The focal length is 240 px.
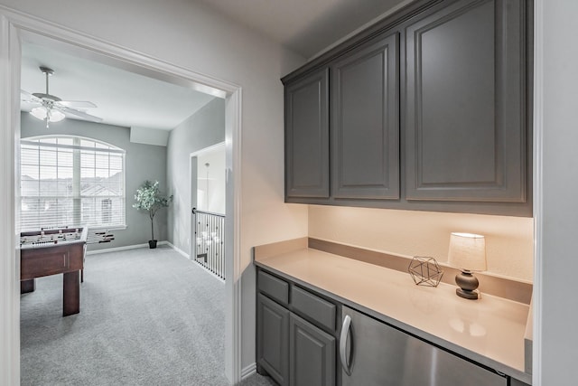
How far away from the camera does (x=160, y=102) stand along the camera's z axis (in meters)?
4.05

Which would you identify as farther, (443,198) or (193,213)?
(193,213)

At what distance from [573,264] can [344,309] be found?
36.2 inches

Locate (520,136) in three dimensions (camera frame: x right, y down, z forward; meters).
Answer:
(0.91, -0.22, 0.95)

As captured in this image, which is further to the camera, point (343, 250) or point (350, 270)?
point (343, 250)

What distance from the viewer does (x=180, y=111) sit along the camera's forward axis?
15.0ft

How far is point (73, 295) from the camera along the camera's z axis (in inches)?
109

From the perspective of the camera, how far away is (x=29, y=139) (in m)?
4.61

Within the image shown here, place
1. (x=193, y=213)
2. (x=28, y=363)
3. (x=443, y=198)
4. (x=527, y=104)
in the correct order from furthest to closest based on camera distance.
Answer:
1. (x=193, y=213)
2. (x=28, y=363)
3. (x=443, y=198)
4. (x=527, y=104)

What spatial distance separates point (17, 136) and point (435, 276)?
2.36m

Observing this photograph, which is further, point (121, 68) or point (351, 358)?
point (121, 68)

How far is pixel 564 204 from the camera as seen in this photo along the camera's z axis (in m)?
0.59

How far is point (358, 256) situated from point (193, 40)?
6.41ft

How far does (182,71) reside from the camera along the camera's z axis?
1575 mm

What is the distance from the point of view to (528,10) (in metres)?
0.94

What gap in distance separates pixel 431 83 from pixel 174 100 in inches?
154

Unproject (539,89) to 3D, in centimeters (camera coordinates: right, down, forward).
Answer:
(66, -27, 64)

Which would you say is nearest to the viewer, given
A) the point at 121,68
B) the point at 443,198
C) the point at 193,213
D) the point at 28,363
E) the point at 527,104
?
the point at 527,104

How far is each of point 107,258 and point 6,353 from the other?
4489 mm

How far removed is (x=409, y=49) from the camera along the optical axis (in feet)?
4.23

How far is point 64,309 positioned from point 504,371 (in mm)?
3820

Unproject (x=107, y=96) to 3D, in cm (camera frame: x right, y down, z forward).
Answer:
(-281, -150, 376)

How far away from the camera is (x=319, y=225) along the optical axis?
88.6 inches
